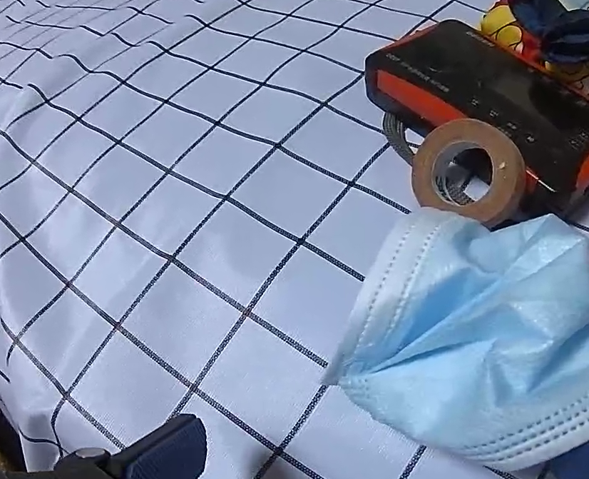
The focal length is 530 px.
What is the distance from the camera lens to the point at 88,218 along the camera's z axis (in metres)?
0.24

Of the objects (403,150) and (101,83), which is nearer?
(403,150)

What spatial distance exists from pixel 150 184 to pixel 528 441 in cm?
19.4

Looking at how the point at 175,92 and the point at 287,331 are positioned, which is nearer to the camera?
the point at 287,331

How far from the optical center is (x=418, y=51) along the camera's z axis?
0.780 ft

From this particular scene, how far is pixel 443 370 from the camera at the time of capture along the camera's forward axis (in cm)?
13.6

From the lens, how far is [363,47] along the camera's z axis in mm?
286

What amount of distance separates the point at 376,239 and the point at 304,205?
1.38 inches

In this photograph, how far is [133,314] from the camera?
206 millimetres

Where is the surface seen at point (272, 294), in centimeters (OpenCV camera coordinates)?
(-0.8, 2.1, 20.1)

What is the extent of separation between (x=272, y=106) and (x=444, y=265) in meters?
0.15

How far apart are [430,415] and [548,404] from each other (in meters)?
0.03

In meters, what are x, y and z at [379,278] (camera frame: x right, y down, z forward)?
(0.025, 0.011, 0.154)

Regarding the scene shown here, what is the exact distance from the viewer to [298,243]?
0.21 meters

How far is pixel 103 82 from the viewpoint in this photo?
300 millimetres

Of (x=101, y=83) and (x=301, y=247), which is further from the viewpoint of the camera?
(x=101, y=83)

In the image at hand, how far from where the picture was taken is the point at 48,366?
19.9cm
